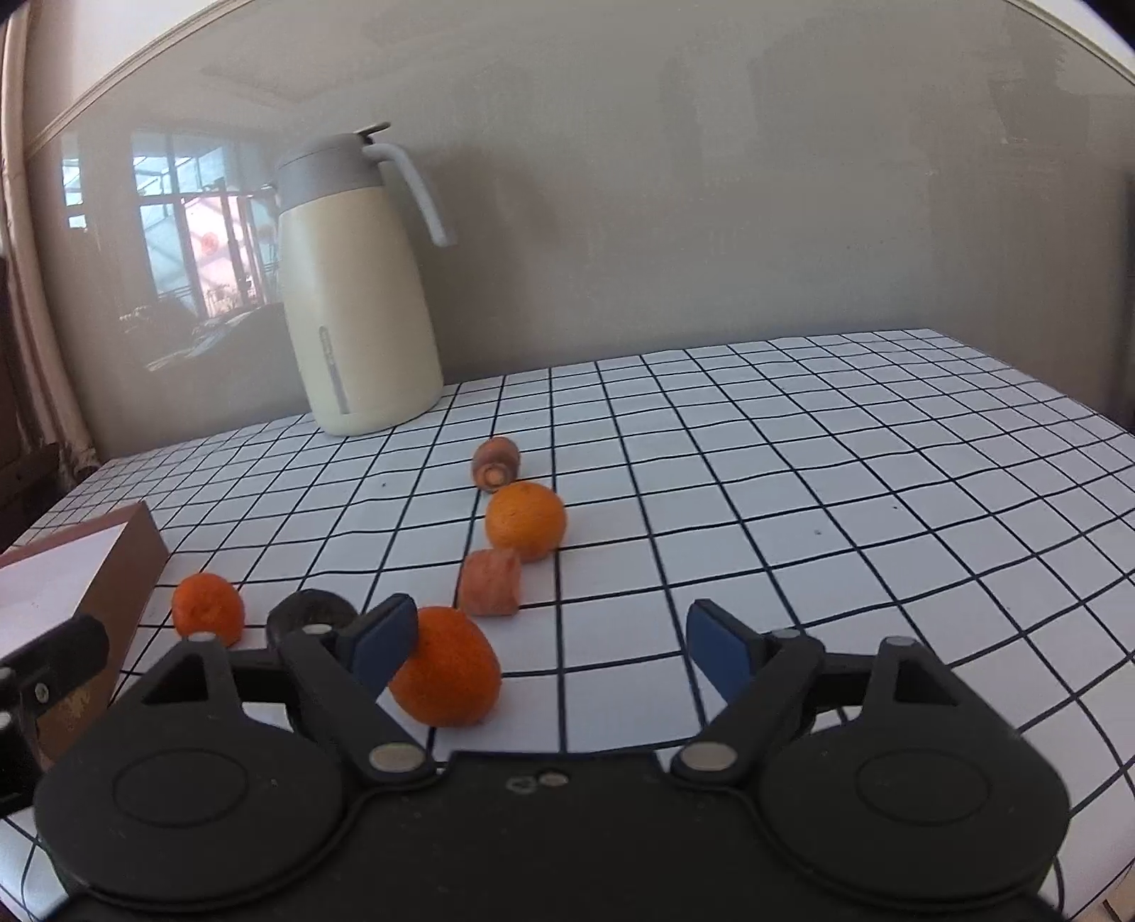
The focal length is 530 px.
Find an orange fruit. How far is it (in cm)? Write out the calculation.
Location: (526, 516)
Edge pixels: (489, 501), (562, 538)
Size in pixels = √((562 − 489)² + (538 − 501)²) = 82 px
Actual size ≈ 3.8 cm
Distance = focal length × actual size / size in pixels = 530 × 3.8 / 82 = 24.6 cm
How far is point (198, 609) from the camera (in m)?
0.205
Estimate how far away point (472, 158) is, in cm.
46.8
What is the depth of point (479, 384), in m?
0.533
